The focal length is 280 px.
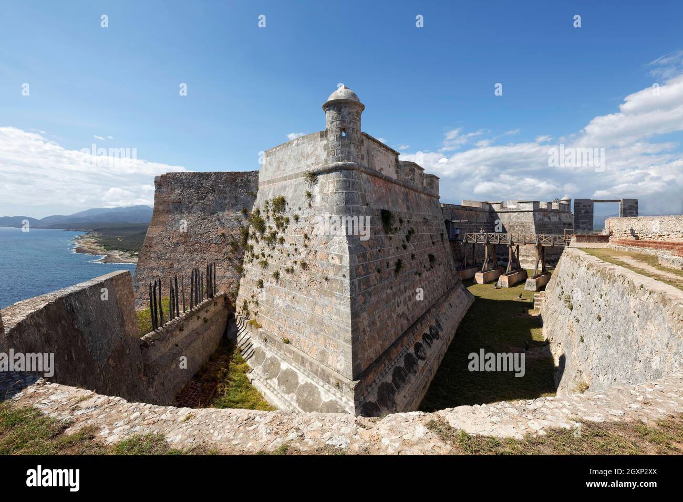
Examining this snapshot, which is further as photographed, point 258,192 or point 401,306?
point 258,192

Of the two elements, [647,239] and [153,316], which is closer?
[153,316]

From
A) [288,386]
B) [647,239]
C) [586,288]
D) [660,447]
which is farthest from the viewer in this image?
[647,239]

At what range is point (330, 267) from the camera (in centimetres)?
841

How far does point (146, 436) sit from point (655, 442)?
18.9 ft

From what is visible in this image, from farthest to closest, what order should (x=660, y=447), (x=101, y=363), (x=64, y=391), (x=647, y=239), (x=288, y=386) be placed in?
(x=647, y=239) > (x=288, y=386) > (x=101, y=363) > (x=64, y=391) > (x=660, y=447)

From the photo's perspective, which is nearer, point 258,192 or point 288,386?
point 288,386

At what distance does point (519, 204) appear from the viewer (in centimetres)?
3244

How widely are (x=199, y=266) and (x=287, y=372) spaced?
7.71 meters

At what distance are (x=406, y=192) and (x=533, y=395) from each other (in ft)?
30.6

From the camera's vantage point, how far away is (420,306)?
1221 centimetres

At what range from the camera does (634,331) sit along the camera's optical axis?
6277 millimetres

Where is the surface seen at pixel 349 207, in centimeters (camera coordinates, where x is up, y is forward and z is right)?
(137, 871, 26)

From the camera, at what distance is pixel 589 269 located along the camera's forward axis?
1058 centimetres

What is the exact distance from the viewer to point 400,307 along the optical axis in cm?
1030

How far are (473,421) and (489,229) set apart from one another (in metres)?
35.0

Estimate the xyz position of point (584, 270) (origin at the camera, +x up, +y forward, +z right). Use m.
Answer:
(-0.77, 11.13, 9.79)

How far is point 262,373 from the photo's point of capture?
371 inches

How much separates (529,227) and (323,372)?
107 ft

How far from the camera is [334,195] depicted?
880 cm

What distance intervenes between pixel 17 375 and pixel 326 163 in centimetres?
818

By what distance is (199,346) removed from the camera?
10.4m
